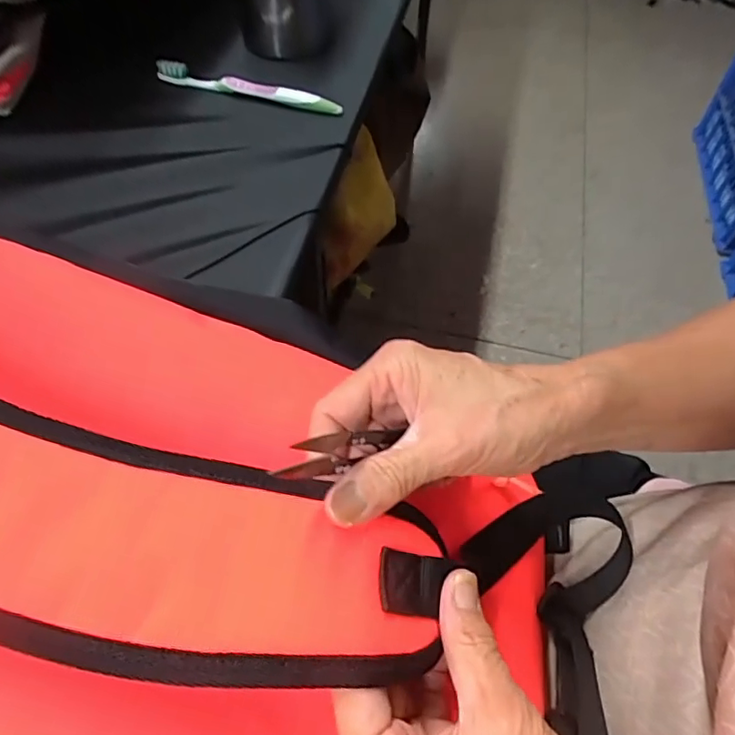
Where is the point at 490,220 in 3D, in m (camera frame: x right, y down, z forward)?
(0.345, -0.412, 1.525)

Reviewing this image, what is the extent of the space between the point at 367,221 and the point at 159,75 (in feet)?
1.156

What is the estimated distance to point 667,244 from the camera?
1.549m

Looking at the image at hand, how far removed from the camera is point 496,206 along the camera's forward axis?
1.537 metres

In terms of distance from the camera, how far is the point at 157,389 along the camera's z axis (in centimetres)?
29.4

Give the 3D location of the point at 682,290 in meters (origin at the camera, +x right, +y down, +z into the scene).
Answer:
(0.855, -0.209, 1.478)

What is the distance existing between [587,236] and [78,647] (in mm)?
1630

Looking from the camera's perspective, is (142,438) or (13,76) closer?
(142,438)

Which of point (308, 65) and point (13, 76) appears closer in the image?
point (13, 76)

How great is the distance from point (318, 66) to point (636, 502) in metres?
0.531

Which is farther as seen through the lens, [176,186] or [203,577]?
[176,186]

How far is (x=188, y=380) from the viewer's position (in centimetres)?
30.1

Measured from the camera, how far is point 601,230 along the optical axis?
5.142 feet

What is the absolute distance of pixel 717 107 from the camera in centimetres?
166.4

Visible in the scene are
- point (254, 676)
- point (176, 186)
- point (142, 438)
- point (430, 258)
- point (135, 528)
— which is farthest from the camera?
point (430, 258)

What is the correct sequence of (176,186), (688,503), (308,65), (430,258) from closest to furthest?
(688,503) < (176,186) < (308,65) < (430,258)

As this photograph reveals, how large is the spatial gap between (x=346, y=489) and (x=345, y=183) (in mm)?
584

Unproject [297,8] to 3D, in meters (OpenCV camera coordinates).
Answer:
(-0.071, -0.364, 0.552)

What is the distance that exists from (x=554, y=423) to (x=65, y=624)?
0.678ft

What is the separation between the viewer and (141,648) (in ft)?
0.633

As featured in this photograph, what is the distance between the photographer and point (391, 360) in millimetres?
248

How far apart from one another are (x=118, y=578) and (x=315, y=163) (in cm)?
38.8

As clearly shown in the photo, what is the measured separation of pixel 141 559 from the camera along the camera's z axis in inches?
8.20
